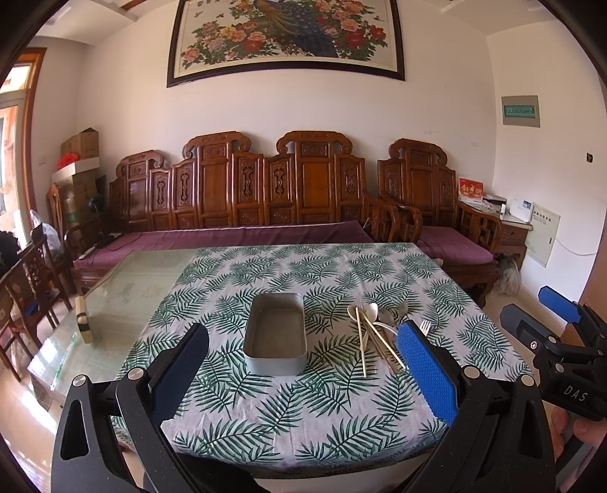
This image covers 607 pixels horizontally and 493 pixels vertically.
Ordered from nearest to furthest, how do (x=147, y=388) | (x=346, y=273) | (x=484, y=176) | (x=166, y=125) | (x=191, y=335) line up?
(x=147, y=388), (x=191, y=335), (x=346, y=273), (x=166, y=125), (x=484, y=176)

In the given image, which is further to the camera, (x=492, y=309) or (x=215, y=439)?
(x=492, y=309)

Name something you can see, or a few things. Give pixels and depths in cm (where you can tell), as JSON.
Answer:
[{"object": "leaf-print tablecloth", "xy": [304, 410], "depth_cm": 34.0}, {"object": "grey rectangular tin", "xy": [276, 334], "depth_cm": 51.2}, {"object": "glass-topped table", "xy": [125, 292]}, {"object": "carved wooden bench", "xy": [247, 212], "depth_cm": 155.3}, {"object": "small block", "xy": [84, 321]}]

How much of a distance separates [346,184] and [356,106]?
23.57 inches

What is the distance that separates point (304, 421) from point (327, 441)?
0.053 meters

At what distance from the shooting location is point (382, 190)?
155.4 centimetres

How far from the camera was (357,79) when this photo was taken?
1.285 metres

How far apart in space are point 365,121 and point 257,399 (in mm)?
1718

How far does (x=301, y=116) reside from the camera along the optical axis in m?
1.413

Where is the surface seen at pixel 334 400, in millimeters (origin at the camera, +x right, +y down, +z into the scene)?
(55, 253, 358)

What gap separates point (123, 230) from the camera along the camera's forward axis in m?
1.509

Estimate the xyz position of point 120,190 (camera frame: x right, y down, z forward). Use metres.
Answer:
(-1.541, -0.570, 1.456)

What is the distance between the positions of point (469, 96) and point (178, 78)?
2.400 meters

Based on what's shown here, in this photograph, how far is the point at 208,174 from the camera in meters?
1.485

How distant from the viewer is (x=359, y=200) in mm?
1561

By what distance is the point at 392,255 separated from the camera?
0.881 m

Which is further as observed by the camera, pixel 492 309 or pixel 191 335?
pixel 492 309

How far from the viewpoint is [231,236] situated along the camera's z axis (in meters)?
1.384
